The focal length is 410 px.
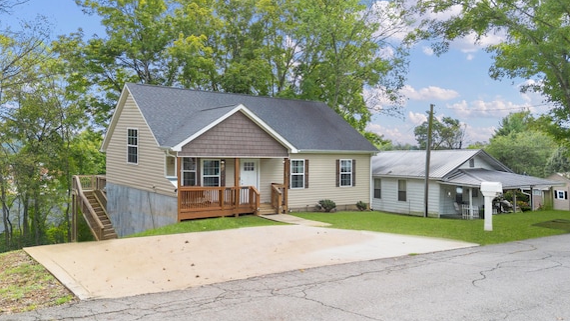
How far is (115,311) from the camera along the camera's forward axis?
5.59m

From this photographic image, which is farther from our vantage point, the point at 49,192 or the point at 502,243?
the point at 49,192

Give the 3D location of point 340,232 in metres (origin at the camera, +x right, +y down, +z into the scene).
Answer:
(1.75, 2.26, 13.03)

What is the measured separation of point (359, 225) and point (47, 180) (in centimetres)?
1832

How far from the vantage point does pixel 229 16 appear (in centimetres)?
3061

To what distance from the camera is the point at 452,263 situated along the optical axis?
8977mm

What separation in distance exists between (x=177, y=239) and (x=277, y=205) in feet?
22.2

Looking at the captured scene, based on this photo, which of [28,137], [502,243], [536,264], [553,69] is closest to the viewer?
[536,264]

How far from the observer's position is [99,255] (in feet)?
30.5

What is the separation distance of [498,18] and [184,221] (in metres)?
15.9

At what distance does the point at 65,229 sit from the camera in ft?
91.9

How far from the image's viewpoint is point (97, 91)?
27.0m

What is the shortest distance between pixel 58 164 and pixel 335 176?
15.9m

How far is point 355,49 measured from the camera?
29.1 metres

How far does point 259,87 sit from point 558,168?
30522mm

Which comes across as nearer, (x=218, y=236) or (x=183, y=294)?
(x=183, y=294)

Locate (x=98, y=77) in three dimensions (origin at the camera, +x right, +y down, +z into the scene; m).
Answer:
(-12.27, -5.44, 26.83)

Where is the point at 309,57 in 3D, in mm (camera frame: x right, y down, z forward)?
(1853, -7692, 30996)

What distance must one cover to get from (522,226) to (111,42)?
2405 cm

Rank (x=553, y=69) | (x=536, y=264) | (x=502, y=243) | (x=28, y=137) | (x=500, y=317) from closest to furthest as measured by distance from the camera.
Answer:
(x=500, y=317) → (x=536, y=264) → (x=502, y=243) → (x=553, y=69) → (x=28, y=137)

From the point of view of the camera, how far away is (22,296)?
626 cm

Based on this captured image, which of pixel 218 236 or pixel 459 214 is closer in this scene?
pixel 218 236

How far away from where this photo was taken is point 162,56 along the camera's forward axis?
1071 inches
